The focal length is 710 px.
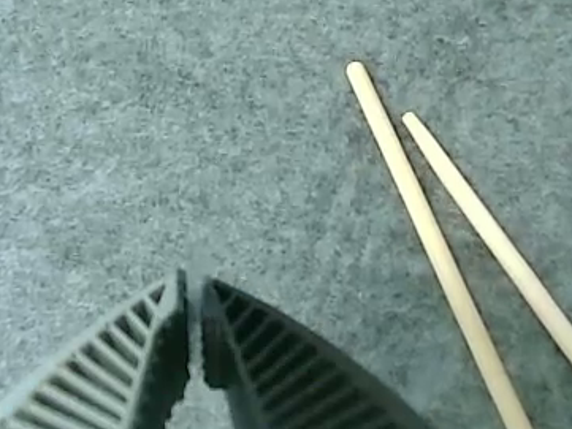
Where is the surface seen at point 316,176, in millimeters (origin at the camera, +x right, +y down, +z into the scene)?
(9, -11, 207)

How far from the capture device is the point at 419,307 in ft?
0.63

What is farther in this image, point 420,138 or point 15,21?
point 15,21

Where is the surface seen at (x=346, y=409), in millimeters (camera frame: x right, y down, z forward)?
(8, 26, 99)

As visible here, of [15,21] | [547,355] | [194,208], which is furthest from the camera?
[15,21]

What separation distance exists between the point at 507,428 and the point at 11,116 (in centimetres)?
16.9

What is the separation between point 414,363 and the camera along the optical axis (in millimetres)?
189

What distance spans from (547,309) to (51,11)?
0.581 ft

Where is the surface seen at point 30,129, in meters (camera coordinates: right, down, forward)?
(-0.081, -0.027, 0.221)

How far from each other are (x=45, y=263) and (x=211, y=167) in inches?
2.22

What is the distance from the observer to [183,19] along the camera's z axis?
0.23m

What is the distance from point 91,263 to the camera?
0.21 meters

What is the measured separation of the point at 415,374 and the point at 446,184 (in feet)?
0.17

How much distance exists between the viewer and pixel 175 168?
0.695 ft

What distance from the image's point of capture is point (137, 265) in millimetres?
204

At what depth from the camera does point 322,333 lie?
194 mm

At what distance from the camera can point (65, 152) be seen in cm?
21.7

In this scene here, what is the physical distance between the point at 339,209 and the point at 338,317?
3.0cm

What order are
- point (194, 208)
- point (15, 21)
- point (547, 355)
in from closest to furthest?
point (547, 355)
point (194, 208)
point (15, 21)

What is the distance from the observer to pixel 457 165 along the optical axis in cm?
20.4

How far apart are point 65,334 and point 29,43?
0.10m

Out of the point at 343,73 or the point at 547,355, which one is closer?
the point at 547,355
